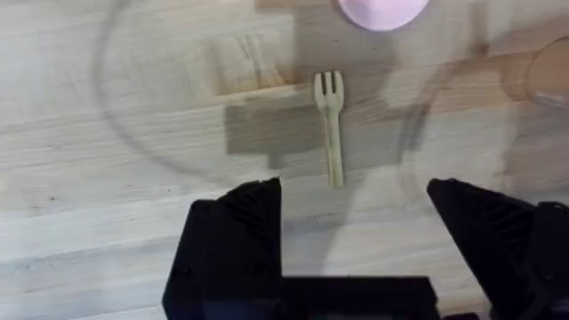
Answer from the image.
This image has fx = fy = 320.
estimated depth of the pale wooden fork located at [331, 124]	29.6 centimetres
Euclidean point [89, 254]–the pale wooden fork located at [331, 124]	28.0 centimetres
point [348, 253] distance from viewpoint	35.8 centimetres
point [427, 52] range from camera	28.0 centimetres
